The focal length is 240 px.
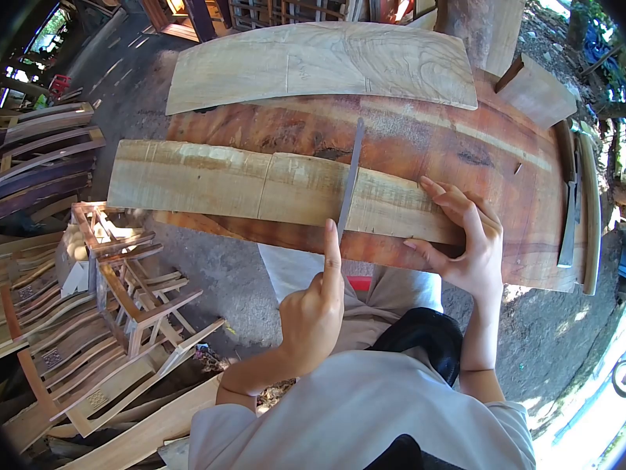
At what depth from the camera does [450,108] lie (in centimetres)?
25.5

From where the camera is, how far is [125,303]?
2.200ft

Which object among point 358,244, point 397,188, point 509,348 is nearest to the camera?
point 397,188

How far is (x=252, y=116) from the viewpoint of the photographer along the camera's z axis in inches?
11.80

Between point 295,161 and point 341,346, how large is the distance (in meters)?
0.330

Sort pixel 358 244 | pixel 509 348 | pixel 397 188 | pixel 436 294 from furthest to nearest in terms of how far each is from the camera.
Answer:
pixel 509 348
pixel 436 294
pixel 358 244
pixel 397 188

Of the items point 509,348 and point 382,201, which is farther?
point 509,348

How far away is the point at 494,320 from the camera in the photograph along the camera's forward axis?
246 mm

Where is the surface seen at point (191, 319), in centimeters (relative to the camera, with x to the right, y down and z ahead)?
(-76.7, 52.7, 129.9)

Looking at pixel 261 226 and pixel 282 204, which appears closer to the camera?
pixel 282 204

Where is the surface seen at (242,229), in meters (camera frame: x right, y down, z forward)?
(-0.092, -0.008, 0.307)

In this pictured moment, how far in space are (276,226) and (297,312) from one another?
4.54 inches

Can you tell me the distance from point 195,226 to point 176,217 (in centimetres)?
4.1

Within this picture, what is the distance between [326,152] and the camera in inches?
11.25

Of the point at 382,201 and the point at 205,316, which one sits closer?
the point at 382,201

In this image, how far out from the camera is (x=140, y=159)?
0.311m

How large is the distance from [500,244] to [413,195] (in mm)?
113

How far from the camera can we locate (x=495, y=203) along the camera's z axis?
0.820ft

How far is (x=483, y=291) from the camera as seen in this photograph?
0.713ft

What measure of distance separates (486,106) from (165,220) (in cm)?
52.5

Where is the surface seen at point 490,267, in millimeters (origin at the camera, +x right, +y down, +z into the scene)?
(186, 34, 199)

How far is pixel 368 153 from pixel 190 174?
0.238m

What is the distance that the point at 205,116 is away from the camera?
0.314 metres
